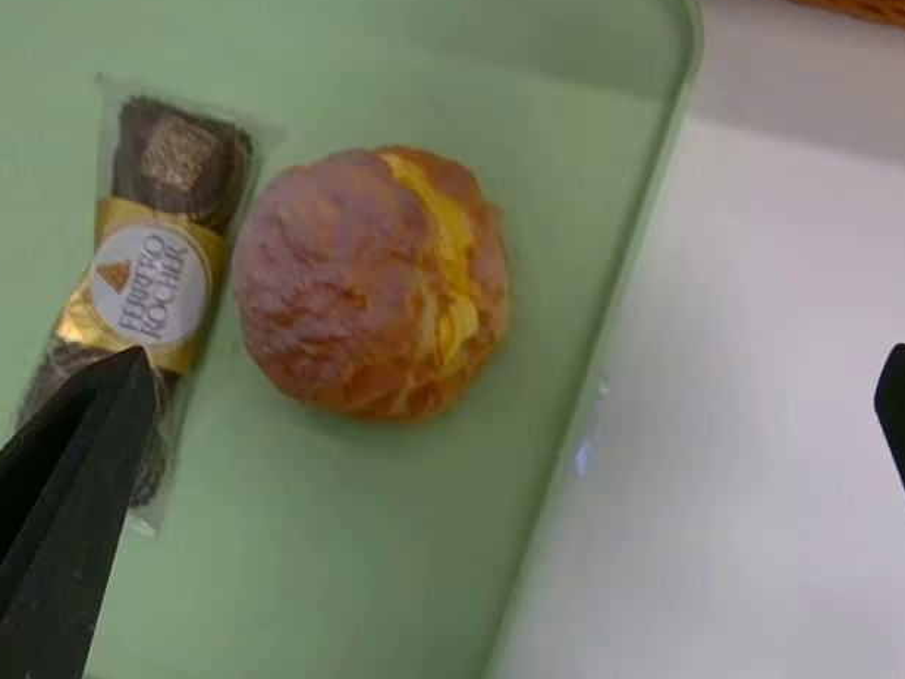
A gripper closing on the round bun needs an opening of about 72 mm.
